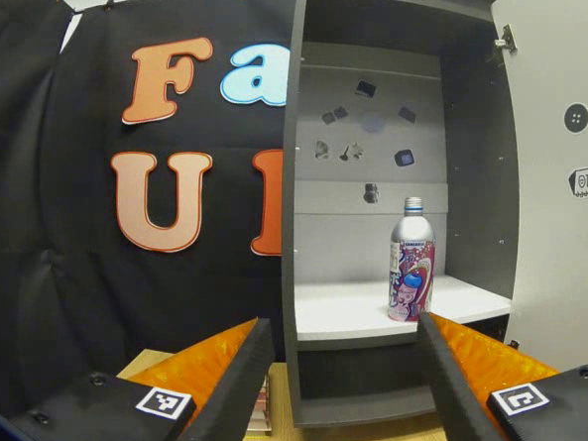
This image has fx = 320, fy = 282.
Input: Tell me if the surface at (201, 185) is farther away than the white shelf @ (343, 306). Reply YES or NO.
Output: YES.
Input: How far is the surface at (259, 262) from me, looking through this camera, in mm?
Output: Approx. 824 mm.
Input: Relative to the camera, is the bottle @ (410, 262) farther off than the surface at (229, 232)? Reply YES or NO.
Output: NO.
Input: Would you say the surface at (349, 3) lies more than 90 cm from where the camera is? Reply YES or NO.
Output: NO.
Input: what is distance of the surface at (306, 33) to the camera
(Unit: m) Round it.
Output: Approx. 0.57 m.
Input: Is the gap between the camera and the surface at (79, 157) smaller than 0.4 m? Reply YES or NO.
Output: NO.
